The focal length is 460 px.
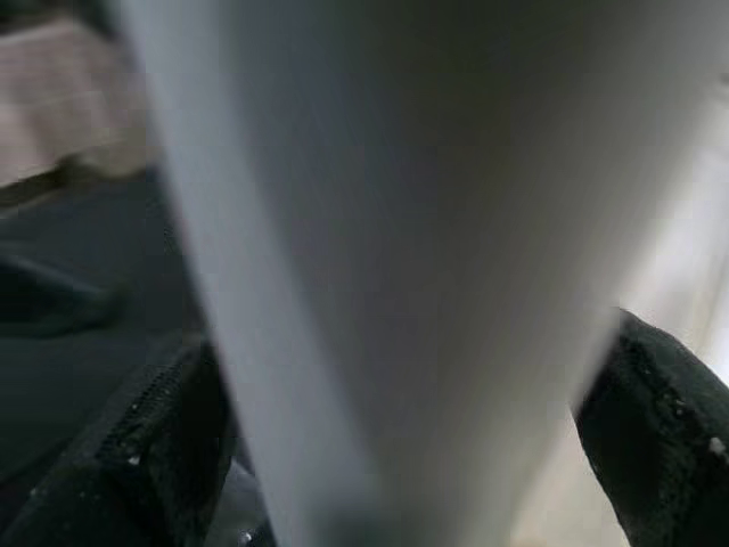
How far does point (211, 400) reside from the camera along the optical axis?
3.10 inches

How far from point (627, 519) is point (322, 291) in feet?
0.194

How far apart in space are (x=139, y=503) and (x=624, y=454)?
0.240 ft

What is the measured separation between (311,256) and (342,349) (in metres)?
0.016

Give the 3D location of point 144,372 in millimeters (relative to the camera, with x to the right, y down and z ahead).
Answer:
(-36, 17, 74)

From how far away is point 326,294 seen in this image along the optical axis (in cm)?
6.7

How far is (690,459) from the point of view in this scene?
62 millimetres

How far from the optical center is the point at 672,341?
0.087 meters

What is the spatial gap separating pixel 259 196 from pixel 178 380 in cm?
4.4

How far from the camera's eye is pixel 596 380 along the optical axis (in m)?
0.075

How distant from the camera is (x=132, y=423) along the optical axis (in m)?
0.065

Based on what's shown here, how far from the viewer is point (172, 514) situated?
0.222ft

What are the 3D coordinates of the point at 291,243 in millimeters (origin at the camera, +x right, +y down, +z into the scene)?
(-12, -4, 75)

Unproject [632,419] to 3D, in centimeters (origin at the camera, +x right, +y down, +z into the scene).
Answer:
(4.1, 2.4, 7.1)

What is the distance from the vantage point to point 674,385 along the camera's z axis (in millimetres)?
66

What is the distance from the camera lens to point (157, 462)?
0.218ft
